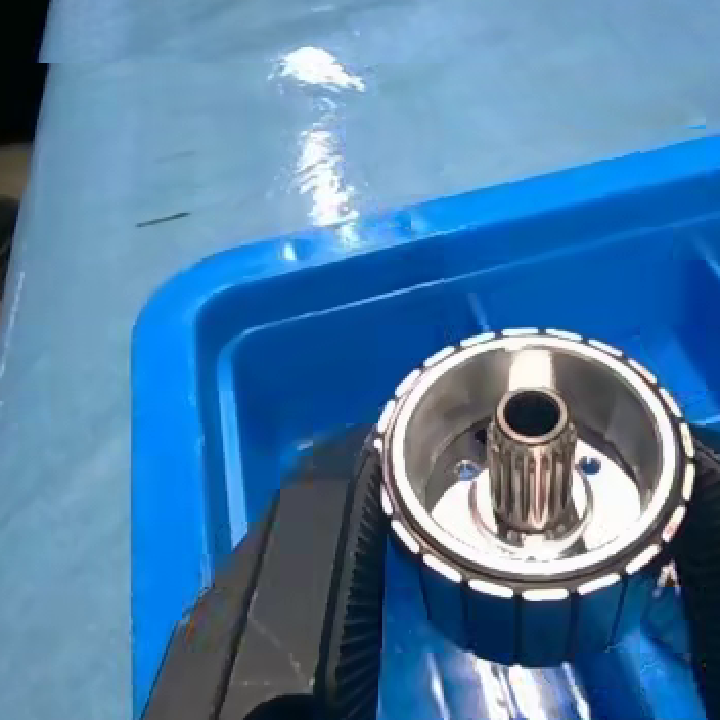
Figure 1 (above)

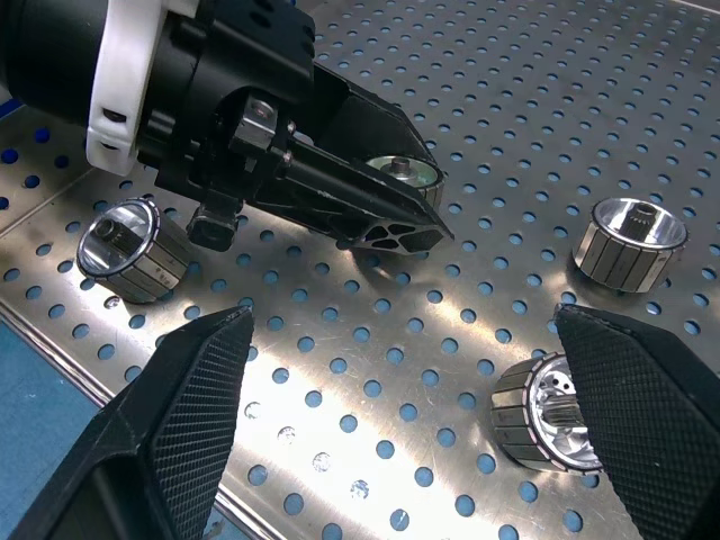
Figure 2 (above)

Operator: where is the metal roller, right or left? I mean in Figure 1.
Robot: right
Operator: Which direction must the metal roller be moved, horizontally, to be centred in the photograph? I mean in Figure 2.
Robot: right
